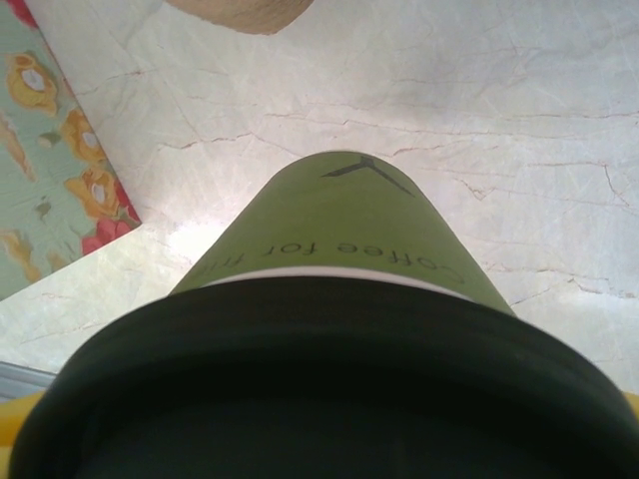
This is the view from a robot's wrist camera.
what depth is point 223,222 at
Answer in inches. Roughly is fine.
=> 11 inches.
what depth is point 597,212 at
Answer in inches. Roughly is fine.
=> 9 inches.
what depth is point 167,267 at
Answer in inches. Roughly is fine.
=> 12 inches.
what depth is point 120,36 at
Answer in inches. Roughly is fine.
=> 10 inches.
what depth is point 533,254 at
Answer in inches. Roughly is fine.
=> 9 inches.
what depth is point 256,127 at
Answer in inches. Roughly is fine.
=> 10 inches.
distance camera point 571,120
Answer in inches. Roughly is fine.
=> 8 inches.
